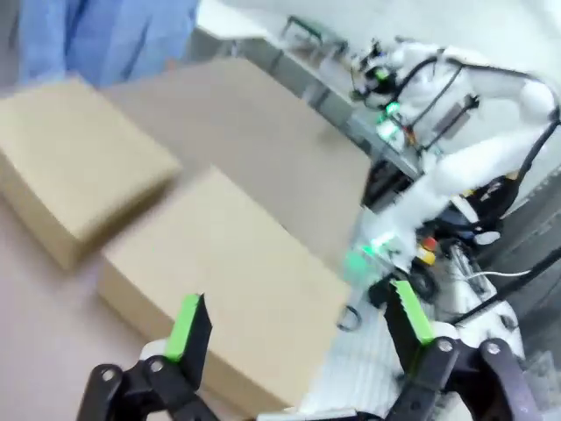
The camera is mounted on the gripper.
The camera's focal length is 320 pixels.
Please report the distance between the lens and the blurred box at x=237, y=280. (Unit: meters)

0.334

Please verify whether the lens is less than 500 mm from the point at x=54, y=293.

yes

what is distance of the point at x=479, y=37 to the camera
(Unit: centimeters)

232.9

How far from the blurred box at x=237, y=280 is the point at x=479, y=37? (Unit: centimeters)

336.1

